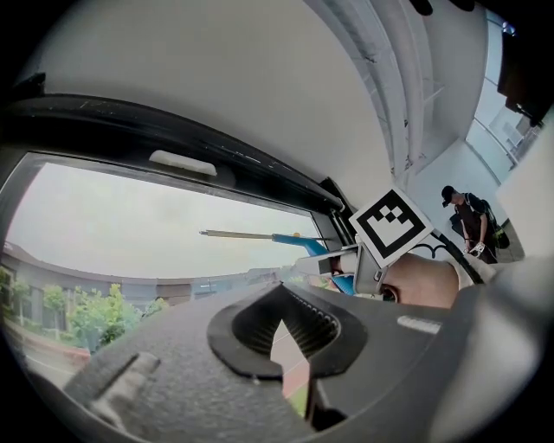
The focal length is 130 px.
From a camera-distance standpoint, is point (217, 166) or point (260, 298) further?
point (217, 166)

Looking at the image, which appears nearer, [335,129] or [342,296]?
[342,296]

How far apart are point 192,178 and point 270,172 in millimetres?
108

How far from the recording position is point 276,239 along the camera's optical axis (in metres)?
0.23

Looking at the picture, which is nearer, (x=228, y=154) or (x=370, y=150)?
(x=228, y=154)

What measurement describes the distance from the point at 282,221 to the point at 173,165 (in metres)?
0.27

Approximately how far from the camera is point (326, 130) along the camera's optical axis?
0.961 ft

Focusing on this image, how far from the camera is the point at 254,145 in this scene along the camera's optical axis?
0.28 m

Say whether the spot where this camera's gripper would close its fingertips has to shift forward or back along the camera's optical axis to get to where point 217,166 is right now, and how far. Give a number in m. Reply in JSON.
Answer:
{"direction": "forward", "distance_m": 0.033}

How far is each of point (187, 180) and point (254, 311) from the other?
0.486 feet

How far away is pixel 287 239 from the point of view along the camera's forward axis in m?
0.23

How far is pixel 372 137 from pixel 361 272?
0.46m

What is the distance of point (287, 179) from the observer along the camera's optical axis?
217 mm

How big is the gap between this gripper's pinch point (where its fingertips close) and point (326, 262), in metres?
0.07

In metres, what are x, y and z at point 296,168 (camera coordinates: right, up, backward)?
(0.053, 0.158, -0.389)

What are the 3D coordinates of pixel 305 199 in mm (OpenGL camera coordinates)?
(54, 41, -271)

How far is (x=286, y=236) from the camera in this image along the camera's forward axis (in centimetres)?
23.2

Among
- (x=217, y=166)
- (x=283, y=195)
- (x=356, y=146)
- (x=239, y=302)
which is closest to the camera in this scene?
(x=239, y=302)

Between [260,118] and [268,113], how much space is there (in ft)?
0.07

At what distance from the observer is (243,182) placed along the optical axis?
0.17 m

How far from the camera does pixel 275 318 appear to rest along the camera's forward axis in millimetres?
89

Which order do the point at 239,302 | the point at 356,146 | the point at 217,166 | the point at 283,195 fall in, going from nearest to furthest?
1. the point at 239,302
2. the point at 217,166
3. the point at 283,195
4. the point at 356,146

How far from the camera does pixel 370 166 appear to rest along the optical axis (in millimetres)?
472

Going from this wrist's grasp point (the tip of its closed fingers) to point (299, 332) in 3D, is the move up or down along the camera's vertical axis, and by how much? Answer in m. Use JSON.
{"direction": "down", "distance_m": 0.030}

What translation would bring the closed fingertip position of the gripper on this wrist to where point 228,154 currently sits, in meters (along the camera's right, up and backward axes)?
(-0.070, 0.133, -0.035)

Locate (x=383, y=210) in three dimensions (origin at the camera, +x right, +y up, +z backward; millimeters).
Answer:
(101, 8, -107)

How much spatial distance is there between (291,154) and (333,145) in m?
0.14
